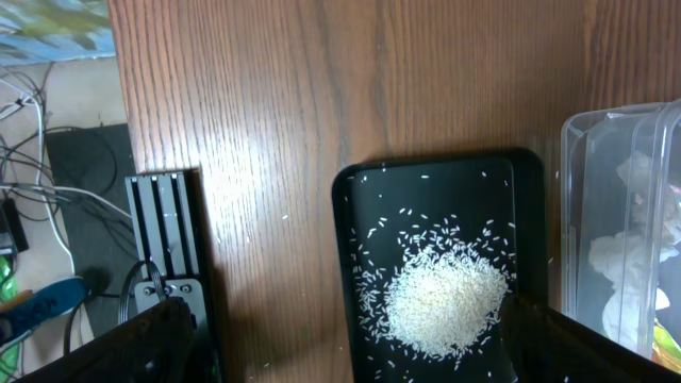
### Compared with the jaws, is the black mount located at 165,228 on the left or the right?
Left

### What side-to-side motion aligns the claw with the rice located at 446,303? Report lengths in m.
Right 0.108 metres

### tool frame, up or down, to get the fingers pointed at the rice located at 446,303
Down

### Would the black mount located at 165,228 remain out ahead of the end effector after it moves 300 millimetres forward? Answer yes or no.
No

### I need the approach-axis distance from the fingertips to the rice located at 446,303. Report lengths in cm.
20.1 centimetres

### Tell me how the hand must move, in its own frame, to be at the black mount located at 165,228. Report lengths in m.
Left 0.176 metres; down 0.111 metres; forward 0.220 metres

